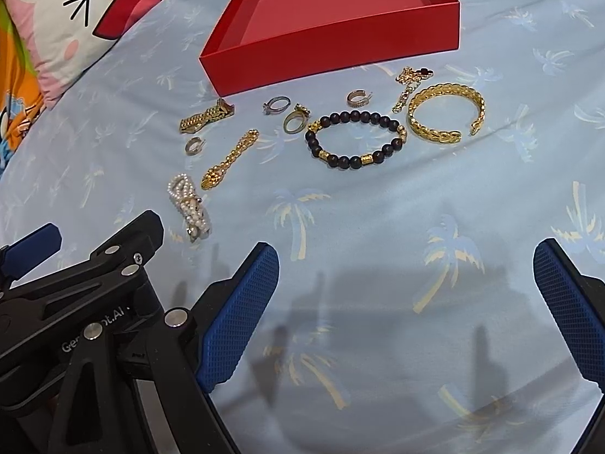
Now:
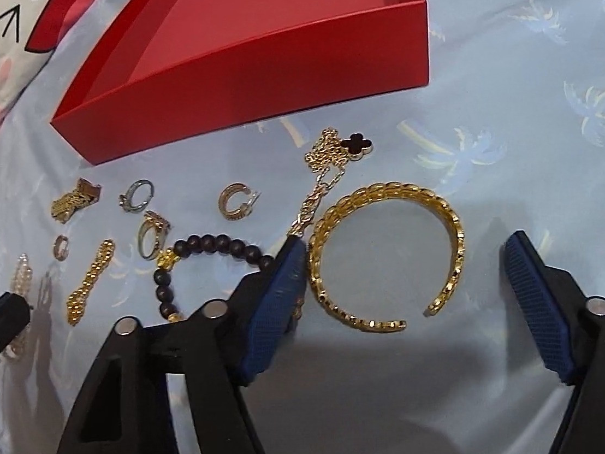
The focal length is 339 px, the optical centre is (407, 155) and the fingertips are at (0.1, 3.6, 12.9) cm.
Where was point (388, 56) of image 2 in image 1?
[434, 33]
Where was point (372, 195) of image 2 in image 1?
[437, 91]
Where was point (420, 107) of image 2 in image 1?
[455, 59]
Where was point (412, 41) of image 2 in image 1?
[450, 23]
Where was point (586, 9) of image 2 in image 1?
[551, 11]
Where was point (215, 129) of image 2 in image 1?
[318, 72]
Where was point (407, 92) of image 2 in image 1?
[445, 52]
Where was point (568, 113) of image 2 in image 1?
[535, 62]
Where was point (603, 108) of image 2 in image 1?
[556, 60]
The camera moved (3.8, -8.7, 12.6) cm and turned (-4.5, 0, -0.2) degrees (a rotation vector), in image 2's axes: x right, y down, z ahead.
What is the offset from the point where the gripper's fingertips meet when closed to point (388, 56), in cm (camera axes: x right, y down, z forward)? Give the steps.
Match in image 1: (434, 33)
Lens distortion: too large to triangulate
Estimated depth ≈ 15.1 cm
Right of the camera = (x − centre x) × depth / focal length = (388 − 407) × 15.1 / 339 = -0.8 cm
Down from the camera = (y − centre y) × depth / focal length = (56 − 155) × 15.1 / 339 = -4.4 cm
Offset = (right, down, depth) − fingertips = (-0.8, -4.4, 15.1) − (0.1, 3.6, 12.9) = (-0.9, -8.0, 2.2) cm
Between the fingers? no
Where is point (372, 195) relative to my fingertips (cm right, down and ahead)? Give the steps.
Match in image 1: (437, 91)
Lens distortion: small
Corrected for the turn = (437, 91) rotated by (4.5, 0, 0.2) degrees = (438, 63)
Parallax in y = 63 − 195 = -132 px
Pixels from centre = 63 − 155 = -92 px
Depth = (focal length × move down − pixels from centre × move ahead) / parallax = (339 × (-8.7) − (-92) × 12.6) / (-132) = (-2949.3 − (-1159.2)) / (-132) = -1790.1 / (-132) = 13.6 cm
Right of the camera = (x − centre x) × depth / focal length = (372 − 407) × 13.6 / 339 = -1.4 cm
Down from the camera = (y − centre y) × depth / focal length = (195 − 155) × 13.6 / 339 = 1.6 cm
Offset = (right, down, depth) − fingertips = (-1.4, 1.6, 13.6) − (0.1, 3.6, 12.9) = (-1.5, -2.0, 0.7) cm
Between the fingers? maybe
